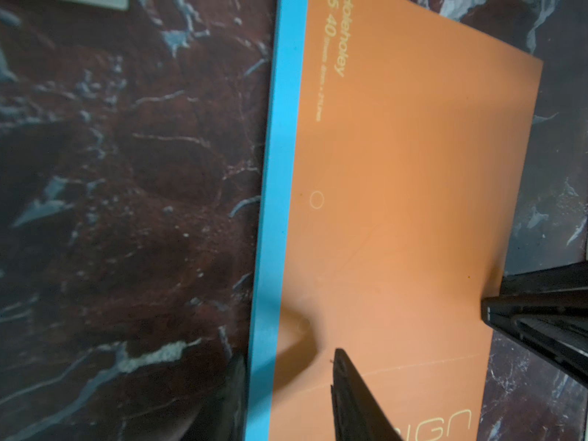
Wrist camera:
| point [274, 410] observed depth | 10.4 cm |
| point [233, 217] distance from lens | 9.1 cm |
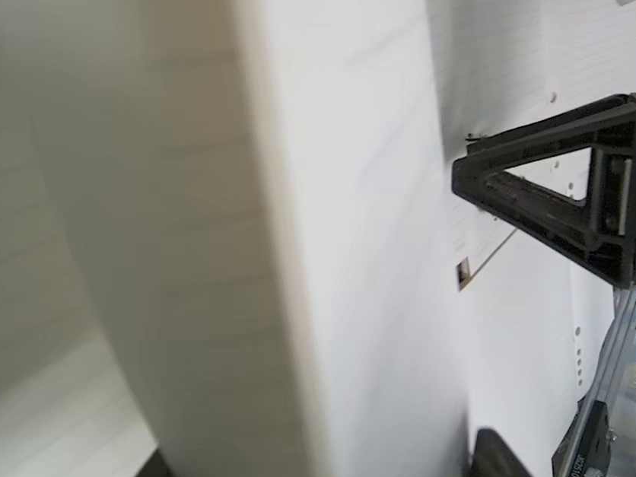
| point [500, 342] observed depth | 32.6 cm |
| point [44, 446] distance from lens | 12.4 cm |
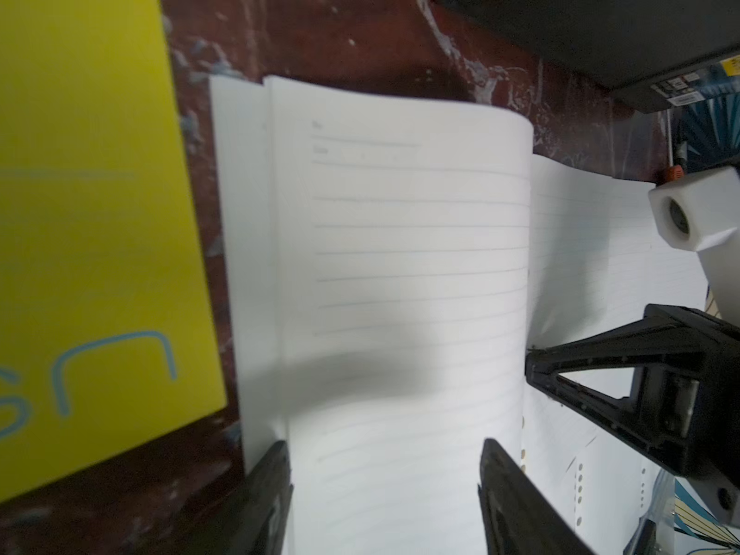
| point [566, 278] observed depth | 21.5 cm |
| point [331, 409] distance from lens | 11.0 cm |
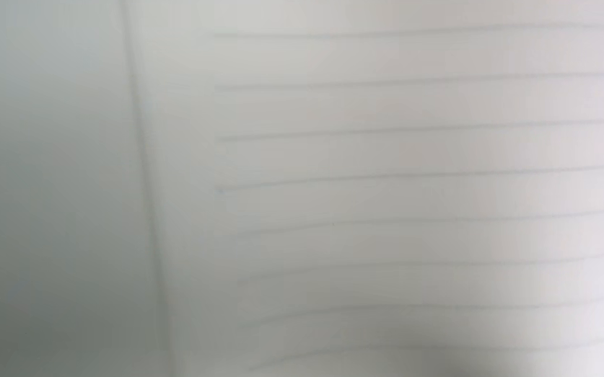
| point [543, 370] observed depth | 8.5 cm |
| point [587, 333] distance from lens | 8.4 cm |
